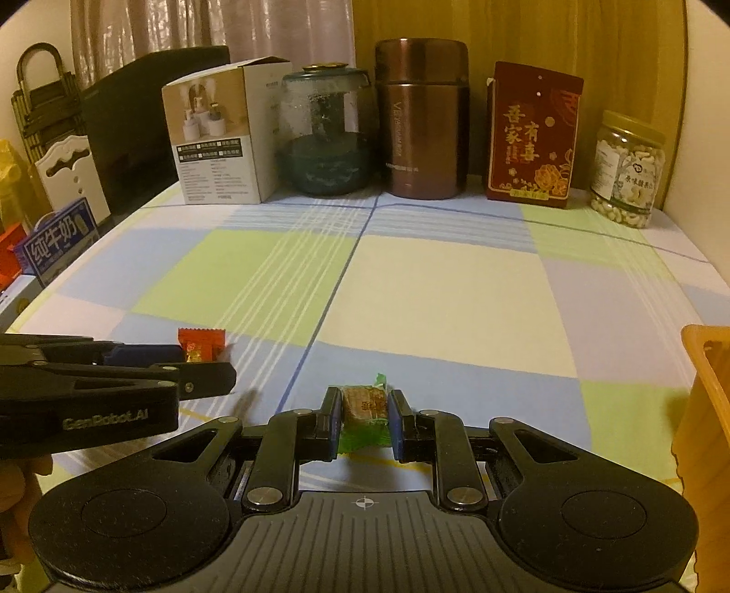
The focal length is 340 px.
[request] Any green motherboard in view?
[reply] No.
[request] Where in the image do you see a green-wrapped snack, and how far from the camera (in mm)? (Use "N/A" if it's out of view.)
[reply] (365, 408), 134 mm
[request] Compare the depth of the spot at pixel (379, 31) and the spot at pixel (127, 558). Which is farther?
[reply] Of the spot at pixel (379, 31) and the spot at pixel (127, 558), the one sitting further away is the spot at pixel (379, 31).
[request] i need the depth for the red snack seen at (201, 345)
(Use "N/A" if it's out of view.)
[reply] The z-distance from the camera to the red snack seen at (201, 345) is 203 mm.
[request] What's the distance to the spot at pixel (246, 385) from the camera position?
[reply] The z-distance from the camera to the spot at pixel (246, 385) is 196 mm.
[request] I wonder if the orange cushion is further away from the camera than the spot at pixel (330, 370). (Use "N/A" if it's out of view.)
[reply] N/A
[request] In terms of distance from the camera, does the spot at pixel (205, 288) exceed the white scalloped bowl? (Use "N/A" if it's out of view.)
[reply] N/A
